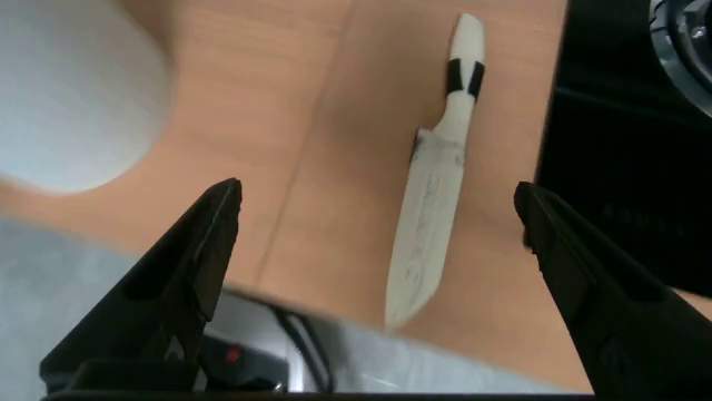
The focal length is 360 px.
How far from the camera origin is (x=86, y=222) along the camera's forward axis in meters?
0.325

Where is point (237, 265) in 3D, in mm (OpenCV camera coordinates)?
(-101, 58, 315)

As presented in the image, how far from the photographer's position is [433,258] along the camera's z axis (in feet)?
0.995

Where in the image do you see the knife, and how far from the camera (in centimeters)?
(433, 201), 31.3 centimeters

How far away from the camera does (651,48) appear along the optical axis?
0.355 meters

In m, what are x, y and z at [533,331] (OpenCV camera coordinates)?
(0.151, 0.112, 0.306)

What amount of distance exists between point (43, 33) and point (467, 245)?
1.078ft

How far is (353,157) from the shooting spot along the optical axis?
1.104 feet

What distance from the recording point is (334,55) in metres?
0.363

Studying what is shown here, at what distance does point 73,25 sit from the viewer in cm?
22.6

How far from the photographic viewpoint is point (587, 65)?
0.354 m

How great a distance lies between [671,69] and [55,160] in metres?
0.541

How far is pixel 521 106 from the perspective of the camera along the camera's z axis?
34.7 centimetres

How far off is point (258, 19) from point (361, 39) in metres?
0.108

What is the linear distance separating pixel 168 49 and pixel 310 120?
0.167 meters
